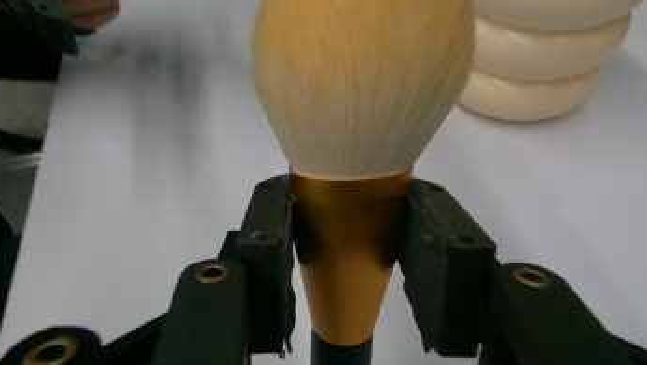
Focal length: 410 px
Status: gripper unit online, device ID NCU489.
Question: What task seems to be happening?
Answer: The gripper seems to be grasping and holding a brush.

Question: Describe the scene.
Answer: A black two-jawed gripper holds a brush with pale, fluffy bristles and a gold-coloured ferrule above a white surface. A cream-coloured object with rounded, stacked tiers stands behind it on the right. Part of a hand and a dark object are visible at the top left.

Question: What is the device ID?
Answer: The device ID is NCU489.

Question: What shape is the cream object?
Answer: It is made of rounded, ring-like tiers stacked on top of each other.

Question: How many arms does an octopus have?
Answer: An octopus has eight arms.

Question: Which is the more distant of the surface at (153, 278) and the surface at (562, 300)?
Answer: The surface at (153, 278).

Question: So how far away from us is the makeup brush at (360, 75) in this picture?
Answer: Approximately 0.072 m.

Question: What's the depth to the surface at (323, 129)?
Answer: Approximately 0.077 m.

